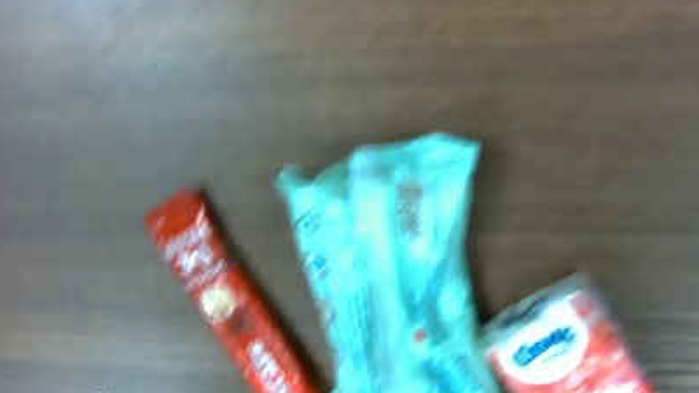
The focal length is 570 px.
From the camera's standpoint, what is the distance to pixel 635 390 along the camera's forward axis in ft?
0.73

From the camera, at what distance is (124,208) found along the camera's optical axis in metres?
0.28

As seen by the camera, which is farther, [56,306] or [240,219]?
[56,306]

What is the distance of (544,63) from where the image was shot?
22.8cm

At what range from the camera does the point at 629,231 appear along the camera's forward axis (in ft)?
0.78

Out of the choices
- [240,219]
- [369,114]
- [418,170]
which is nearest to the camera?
[418,170]

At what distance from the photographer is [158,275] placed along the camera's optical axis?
0.29 m

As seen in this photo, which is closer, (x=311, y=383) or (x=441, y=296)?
(x=441, y=296)

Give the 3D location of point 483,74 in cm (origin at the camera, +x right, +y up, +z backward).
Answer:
(5.6, 5.1, -23.4)

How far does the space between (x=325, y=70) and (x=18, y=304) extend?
20.8cm

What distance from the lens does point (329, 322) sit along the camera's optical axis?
234mm

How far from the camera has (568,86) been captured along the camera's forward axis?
228 mm

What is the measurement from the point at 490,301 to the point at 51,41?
9.16 inches

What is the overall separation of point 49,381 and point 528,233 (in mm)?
268

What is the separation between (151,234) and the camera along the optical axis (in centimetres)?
27.8

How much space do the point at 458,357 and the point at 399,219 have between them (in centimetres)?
6.9

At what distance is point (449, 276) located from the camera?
0.23 m

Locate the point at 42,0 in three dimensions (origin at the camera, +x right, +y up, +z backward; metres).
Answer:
(-0.136, 0.087, -0.265)

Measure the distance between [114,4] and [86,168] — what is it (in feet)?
0.26

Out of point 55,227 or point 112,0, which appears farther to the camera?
point 55,227

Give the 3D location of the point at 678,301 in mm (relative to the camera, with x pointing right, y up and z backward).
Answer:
(146, -46, -239)

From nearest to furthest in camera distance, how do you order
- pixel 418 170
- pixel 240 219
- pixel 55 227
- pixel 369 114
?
pixel 418 170 → pixel 369 114 → pixel 240 219 → pixel 55 227

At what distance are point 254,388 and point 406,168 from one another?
139mm
